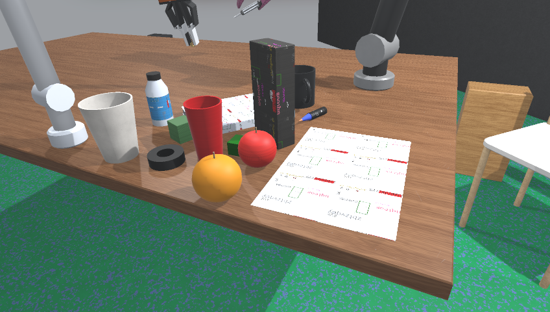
Range to the mug located at (304, 86) in centimeters?
80.7
Please report the distance between the lens and the bottle located at (158, 99). Report lengths in centimeters.
73.5
hey which is further back, the point at (215, 169) or the box located at (274, 89)
box located at (274, 89)
please estimate depth for the cup located at (205, 124)
Report lengths in centimeters.
56.5
The point at (189, 100): less than 20 centimetres from camera?
No
Let me know the depth of the point at (200, 101). Report lengths in centimeters.
60.4
